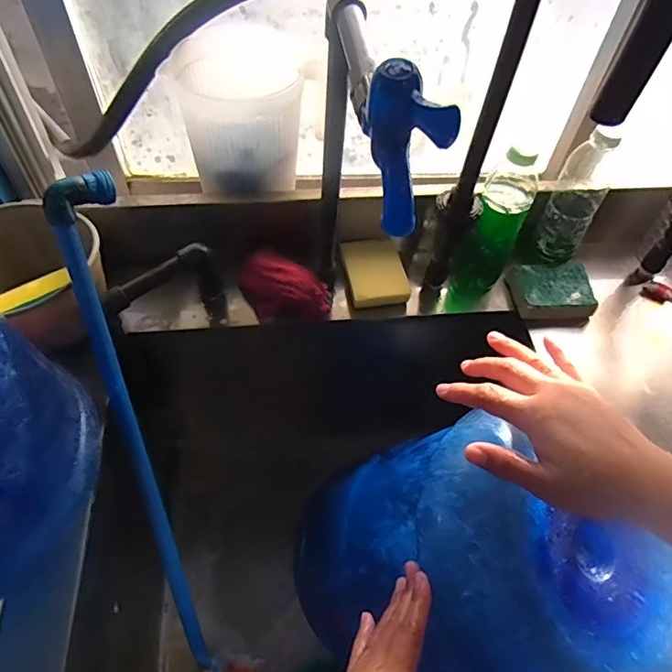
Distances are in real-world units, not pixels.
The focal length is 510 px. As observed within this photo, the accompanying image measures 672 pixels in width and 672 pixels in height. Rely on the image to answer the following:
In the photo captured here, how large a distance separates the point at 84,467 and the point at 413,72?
43.2 cm

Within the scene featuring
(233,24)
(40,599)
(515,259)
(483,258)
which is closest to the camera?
(40,599)

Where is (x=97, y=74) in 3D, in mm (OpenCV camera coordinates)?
(-296, -324, 635)

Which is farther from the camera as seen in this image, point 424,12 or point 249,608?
point 249,608

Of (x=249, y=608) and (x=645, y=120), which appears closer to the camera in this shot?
(x=645, y=120)

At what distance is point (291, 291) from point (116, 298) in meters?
0.20

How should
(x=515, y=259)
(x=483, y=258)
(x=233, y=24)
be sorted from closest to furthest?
1. (x=233, y=24)
2. (x=483, y=258)
3. (x=515, y=259)

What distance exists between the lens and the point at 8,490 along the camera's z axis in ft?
1.28

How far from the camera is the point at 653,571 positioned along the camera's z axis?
405 millimetres

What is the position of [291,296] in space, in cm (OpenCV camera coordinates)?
(-5.5, -4.9, 63.5)

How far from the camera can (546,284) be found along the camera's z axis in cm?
68.1

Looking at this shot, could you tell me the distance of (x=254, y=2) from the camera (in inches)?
23.34

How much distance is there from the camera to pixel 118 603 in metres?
0.60

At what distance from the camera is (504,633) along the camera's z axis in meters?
0.34

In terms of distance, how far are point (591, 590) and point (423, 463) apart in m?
0.15

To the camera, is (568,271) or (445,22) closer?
(445,22)

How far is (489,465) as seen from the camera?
13.51 inches

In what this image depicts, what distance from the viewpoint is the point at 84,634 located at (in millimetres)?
491

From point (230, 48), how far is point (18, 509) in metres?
0.51

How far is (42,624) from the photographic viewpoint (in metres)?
0.45

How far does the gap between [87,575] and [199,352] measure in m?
0.42

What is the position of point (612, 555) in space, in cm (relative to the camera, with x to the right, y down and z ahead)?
(21.7, 17.2, 40.1)

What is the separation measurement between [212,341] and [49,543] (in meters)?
0.46
